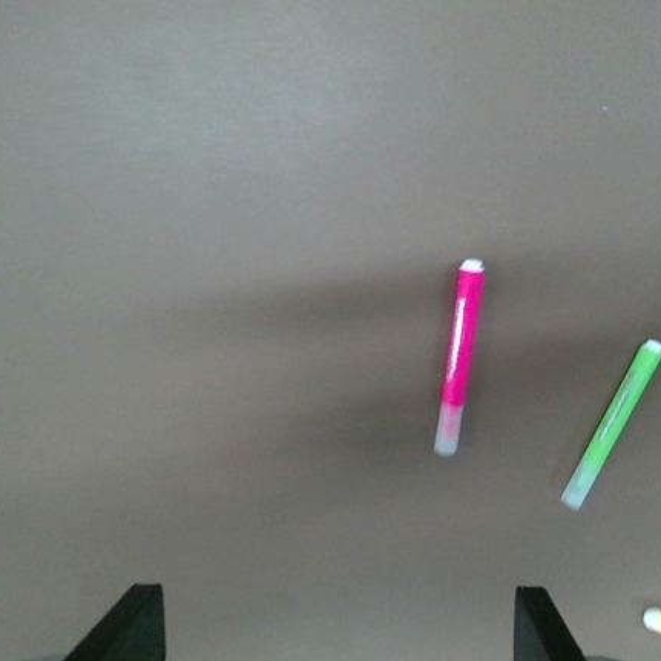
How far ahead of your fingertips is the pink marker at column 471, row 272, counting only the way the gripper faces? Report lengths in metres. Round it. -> 0.22m.
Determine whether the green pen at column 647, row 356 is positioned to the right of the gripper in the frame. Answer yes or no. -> Yes.
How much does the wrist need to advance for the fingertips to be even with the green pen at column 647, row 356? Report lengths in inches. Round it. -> 10in.
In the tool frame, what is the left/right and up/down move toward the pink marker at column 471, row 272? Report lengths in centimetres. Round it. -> Right 7cm and up 11cm.
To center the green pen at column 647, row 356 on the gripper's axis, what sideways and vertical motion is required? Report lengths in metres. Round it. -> Right 0.20m and up 0.05m.
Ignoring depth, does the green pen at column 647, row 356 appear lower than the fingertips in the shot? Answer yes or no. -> No.
